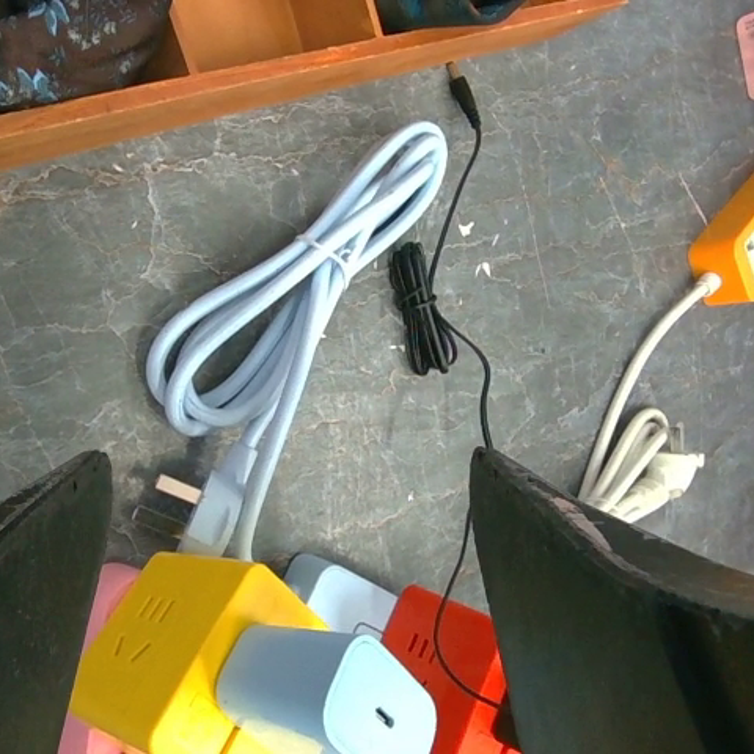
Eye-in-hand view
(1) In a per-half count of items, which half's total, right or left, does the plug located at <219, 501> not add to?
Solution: Right
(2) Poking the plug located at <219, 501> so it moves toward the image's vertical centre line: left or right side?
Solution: Left
